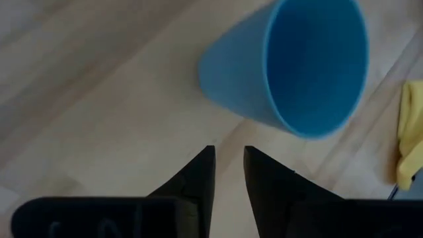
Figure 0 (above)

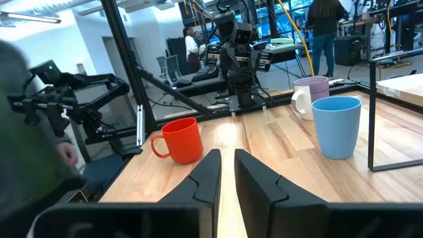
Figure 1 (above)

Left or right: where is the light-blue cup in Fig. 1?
right
